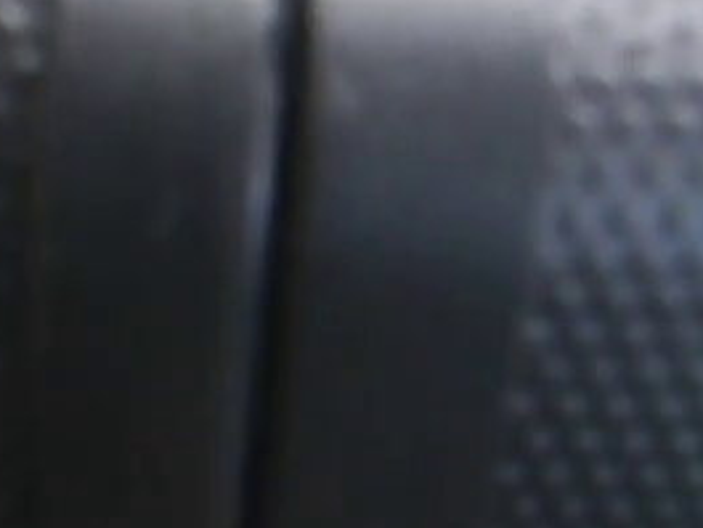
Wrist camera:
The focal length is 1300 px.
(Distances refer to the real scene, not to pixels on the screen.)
pixel (505,202) to pixel (608,455) straight line:
0.5 inches
range to pixel (330,486):
2.4 inches
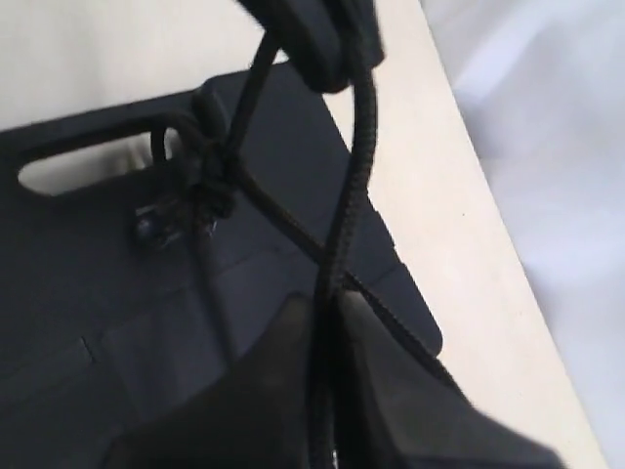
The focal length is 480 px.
pixel (505,17) to the frayed knot @ (196,200) straight line:
14.9 inches
range to the case @ (118,323):
8.5 inches
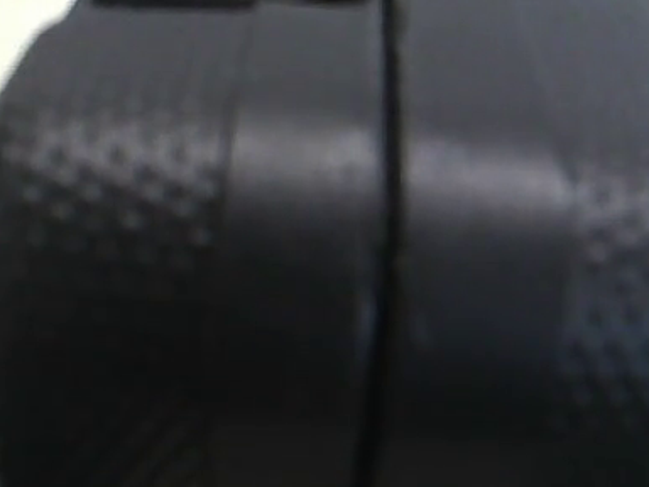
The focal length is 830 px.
pixel (127,142) to pixel (156,171) straight line:
0.1 inches
range to pixel (223,105):
2.0 inches
